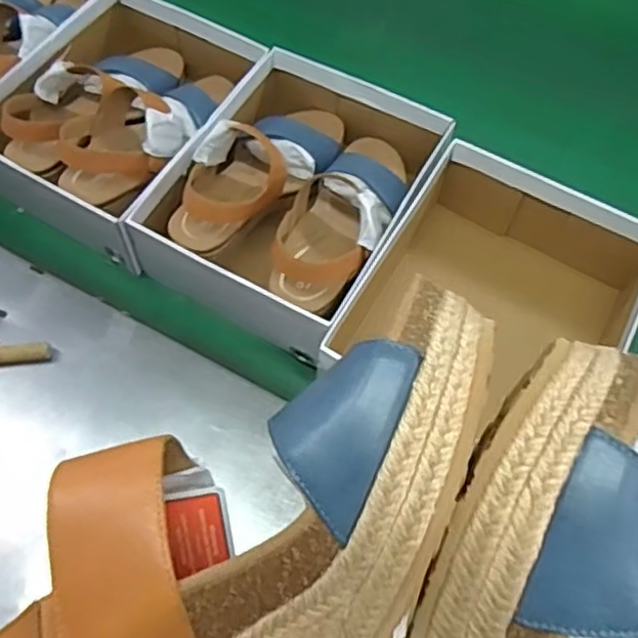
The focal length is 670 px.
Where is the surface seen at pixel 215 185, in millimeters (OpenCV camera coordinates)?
(-104, -134, 659)

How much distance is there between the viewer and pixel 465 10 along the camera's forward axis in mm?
967

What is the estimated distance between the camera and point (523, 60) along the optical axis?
981 mm

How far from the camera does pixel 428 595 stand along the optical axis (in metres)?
0.232

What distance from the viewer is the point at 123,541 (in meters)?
0.229

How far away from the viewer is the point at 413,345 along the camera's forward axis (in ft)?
0.731

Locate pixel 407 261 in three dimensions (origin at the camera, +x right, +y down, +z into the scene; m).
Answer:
(0.099, -0.066, 0.758)

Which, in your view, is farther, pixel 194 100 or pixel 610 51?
pixel 610 51

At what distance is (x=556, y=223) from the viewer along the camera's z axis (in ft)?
2.191

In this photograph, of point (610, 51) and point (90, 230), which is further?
point (610, 51)

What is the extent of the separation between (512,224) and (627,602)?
1.743 ft

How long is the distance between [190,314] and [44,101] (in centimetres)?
27.0

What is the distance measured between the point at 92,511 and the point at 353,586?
90mm

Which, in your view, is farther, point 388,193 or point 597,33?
point 597,33

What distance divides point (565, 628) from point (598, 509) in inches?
1.36

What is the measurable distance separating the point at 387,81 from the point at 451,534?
0.905m

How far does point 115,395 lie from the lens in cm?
64.0

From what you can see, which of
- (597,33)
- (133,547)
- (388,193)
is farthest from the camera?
(597,33)

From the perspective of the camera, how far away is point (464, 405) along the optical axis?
21.9cm

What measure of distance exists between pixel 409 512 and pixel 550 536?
0.042 metres

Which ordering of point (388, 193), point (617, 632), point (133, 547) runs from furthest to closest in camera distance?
1. point (388, 193)
2. point (133, 547)
3. point (617, 632)

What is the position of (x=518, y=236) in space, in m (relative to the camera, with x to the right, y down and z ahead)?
(0.207, -0.088, 0.699)

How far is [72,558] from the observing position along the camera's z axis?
0.761ft
